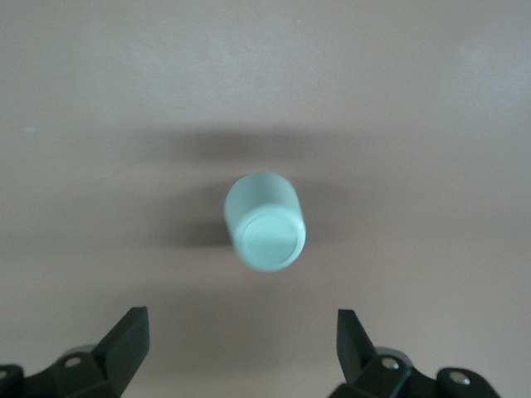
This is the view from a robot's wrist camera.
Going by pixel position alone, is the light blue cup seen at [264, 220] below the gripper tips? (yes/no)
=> no
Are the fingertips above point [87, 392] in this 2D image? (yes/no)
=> yes
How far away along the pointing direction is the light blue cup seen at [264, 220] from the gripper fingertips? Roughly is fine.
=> 8 cm
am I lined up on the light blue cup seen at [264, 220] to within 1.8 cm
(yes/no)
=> no
